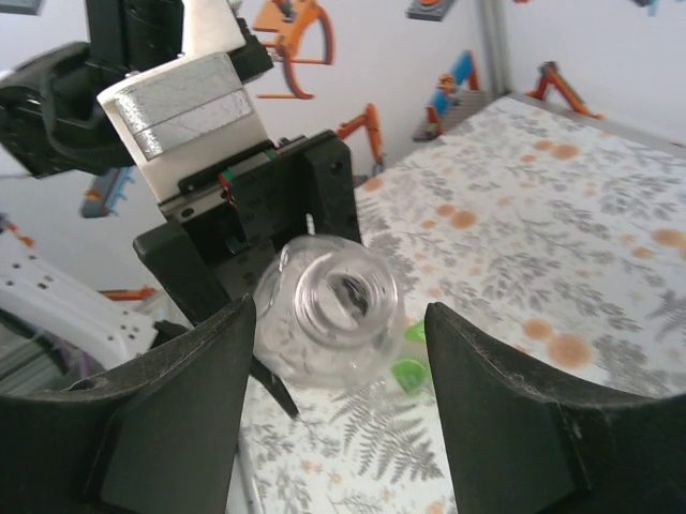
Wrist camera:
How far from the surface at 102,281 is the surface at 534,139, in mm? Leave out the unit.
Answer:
820
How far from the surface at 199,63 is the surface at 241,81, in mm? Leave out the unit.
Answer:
17
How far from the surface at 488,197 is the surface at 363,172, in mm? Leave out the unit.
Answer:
303
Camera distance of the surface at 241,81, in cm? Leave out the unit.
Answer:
15.5
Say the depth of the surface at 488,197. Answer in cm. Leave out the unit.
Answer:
67.0
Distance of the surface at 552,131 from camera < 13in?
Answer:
No.
